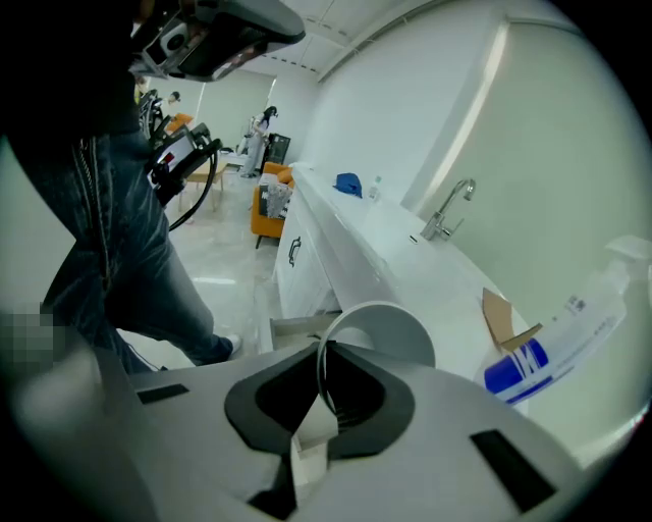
What's the depth to the white cup at <383, 329>?
0.126 m
Depth to point <313, 126>, please.
2.246 m
How far from the camera would you say point <289, 161> is?
3.186 m
